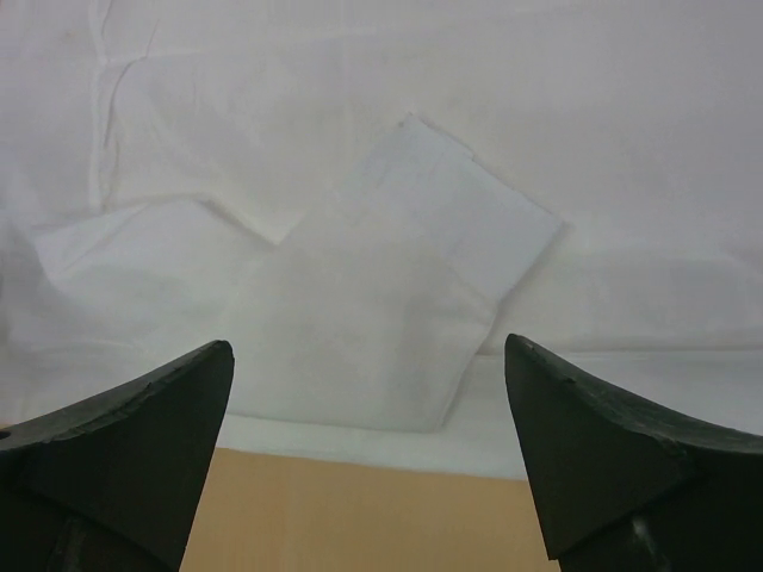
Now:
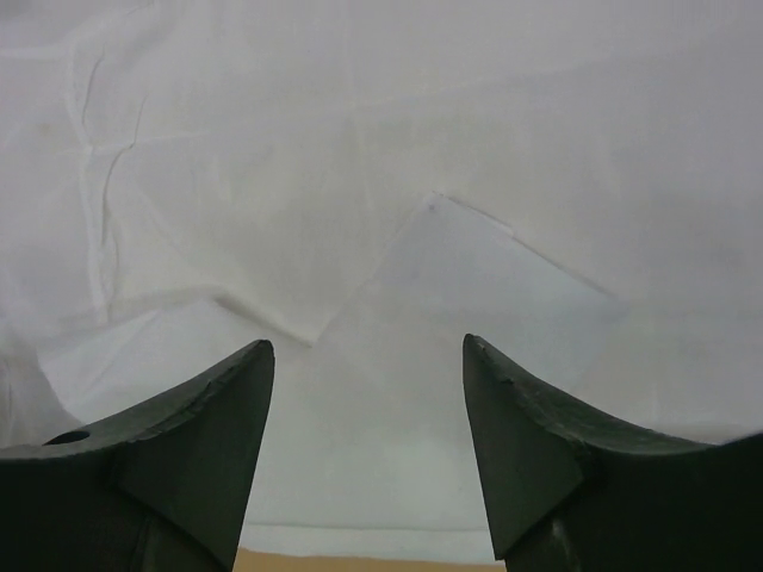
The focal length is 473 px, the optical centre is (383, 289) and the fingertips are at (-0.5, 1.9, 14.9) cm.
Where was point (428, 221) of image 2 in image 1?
[396, 136]
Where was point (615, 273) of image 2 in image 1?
[558, 195]
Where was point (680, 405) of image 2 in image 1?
[607, 318]
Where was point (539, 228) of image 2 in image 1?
[495, 151]
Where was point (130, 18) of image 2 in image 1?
out of view
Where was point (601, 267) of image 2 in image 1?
[546, 189]
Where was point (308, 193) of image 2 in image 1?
[294, 108]
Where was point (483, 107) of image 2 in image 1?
[455, 40]
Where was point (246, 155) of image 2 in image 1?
[243, 72]
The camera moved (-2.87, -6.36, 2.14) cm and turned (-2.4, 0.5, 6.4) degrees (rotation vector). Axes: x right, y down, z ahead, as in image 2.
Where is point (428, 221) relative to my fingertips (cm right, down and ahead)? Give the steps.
Same point in image 1: (396, 136)
Lens distortion: small
Corrected for the turn = (396, 136) rotated by (2.4, -0.5, -6.4) degrees = (374, 114)
Disparity in y = 114 - 221 = -107 px
Pixels from centre = 114 - 289 = -175 px
Depth = (focal length * move down - pixels from centre * move ahead) / disparity = (473 * (-6.36) - (-175) * 2.14) / (-107) = (-3008.28 - (-374.5)) / (-107) = -2633.78 / (-107) = 24.6 cm
Right of the camera = (x - centre x) * depth / focal length = (428 - 383) * 24.6 / 473 = 2.3 cm
Down from the camera = (y - centre y) * depth / focal length = (221 - 289) * 24.6 / 473 = -3.5 cm
Offset = (right, down, depth) - fingertips = (2.3, -3.5, 24.6) - (-0.5, 1.9, 14.9) = (2.8, -5.4, 9.7) cm
Is that point where the fingertips would close? no
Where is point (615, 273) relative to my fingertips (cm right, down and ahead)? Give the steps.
Same point in image 1: (558, 195)
Lens distortion: small
Corrected for the turn = (558, 195) rotated by (2.4, -0.5, -6.4) degrees = (542, 156)
Disparity in y = 156 - 273 = -117 px
Pixels from centre = 156 - 289 = -133 px
Depth = (focal length * move down - pixels from centre * move ahead) / disparity = (473 * (-6.36) - (-133) * 2.14) / (-117) = (-3008.28 - (-284.62)) / (-117) = -2723.66 / (-117) = 23.3 cm
Right of the camera = (x - centre x) * depth / focal length = (615 - 383) * 23.3 / 473 = 11.4 cm
Down from the camera = (y - centre y) * depth / focal length = (273 - 289) * 23.3 / 473 = -0.8 cm
Offset = (right, down, depth) - fingertips = (11.4, -0.8, 23.3) - (-0.5, 1.9, 14.9) = (11.9, -2.7, 8.4) cm
Is that point where the fingertips would close? no
